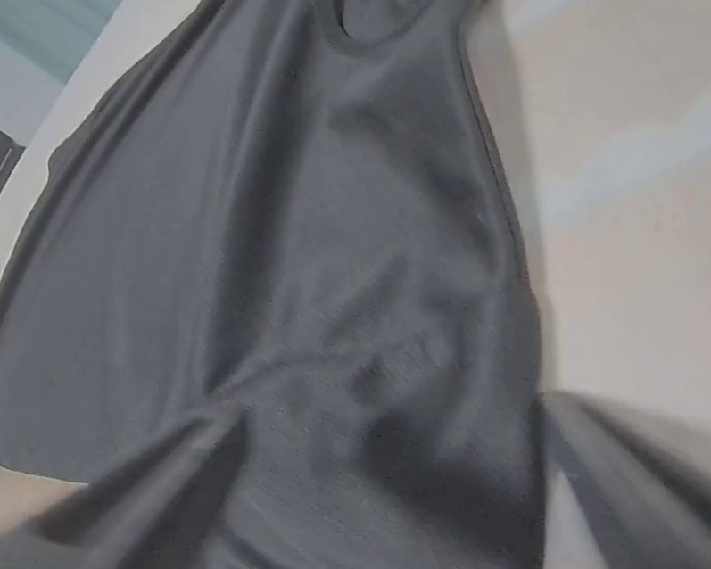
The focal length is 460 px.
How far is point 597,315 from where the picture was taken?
0.313 feet

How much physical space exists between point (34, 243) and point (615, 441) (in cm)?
52.6

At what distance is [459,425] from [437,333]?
2.4 centimetres

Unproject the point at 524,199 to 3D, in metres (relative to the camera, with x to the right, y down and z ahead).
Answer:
(0.045, -0.021, 0.116)

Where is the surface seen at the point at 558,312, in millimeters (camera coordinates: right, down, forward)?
(46, 8, 101)

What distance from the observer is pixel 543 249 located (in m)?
0.108

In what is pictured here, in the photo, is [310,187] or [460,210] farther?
[310,187]

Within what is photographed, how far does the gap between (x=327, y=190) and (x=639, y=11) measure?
0.118 m

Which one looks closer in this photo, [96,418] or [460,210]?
[460,210]

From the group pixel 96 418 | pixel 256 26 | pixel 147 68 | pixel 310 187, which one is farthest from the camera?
pixel 147 68

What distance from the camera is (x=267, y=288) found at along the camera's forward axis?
0.524 feet

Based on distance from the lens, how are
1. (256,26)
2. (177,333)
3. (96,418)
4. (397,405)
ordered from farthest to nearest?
(256,26)
(96,418)
(177,333)
(397,405)

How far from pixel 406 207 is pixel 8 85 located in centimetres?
287.1

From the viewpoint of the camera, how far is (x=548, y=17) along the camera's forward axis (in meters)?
0.128

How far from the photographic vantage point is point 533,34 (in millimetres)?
130

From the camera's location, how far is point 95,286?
277 millimetres

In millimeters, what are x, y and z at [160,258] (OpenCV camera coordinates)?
(-100, -11, 230)

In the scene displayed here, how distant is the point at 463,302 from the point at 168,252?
0.166 m

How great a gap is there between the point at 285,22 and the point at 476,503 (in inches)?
9.99

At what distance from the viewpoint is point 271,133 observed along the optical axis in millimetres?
195

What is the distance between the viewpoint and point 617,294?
0.307ft

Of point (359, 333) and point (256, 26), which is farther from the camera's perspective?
point (256, 26)

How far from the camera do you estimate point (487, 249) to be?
112 millimetres
